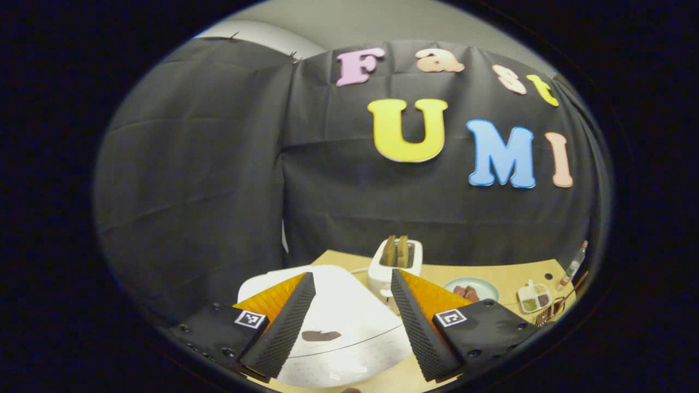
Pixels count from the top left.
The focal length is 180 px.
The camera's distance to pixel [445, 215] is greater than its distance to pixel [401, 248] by 23.4 centimetres.
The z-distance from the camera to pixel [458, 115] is 55.6 centimetres.
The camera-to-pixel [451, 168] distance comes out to 62.4 centimetres.
